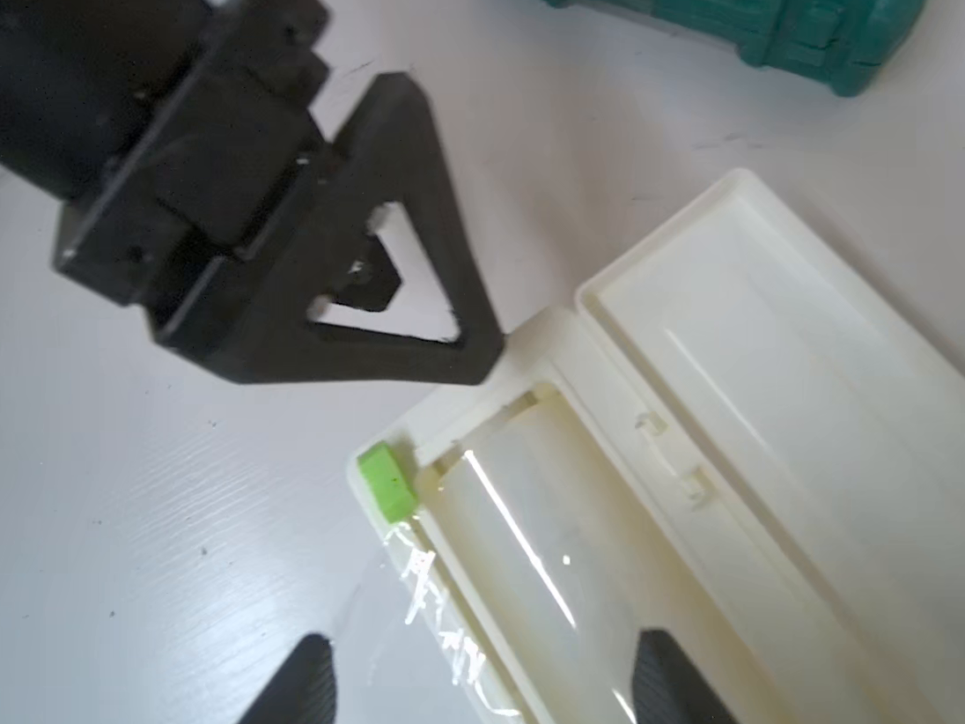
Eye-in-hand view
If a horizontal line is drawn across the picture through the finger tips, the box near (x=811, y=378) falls above it.
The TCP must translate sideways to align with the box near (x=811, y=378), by 11.8 centimetres to the right.
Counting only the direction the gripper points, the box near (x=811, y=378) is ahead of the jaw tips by 11.9 centimetres.
